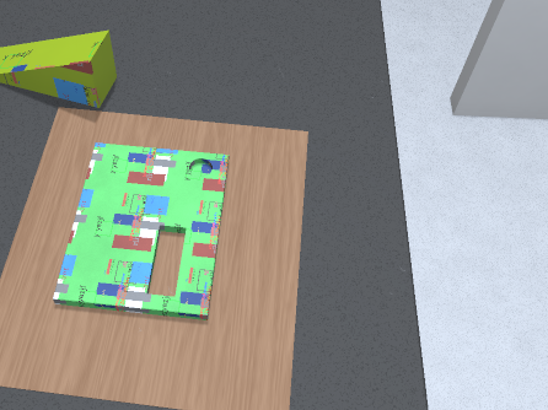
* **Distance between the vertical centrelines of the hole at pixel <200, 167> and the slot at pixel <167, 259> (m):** 0.09
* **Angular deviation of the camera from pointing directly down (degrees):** 35
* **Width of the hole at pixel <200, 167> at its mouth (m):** 0.02
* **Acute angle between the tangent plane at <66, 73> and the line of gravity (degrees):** 0
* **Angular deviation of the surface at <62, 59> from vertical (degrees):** 66
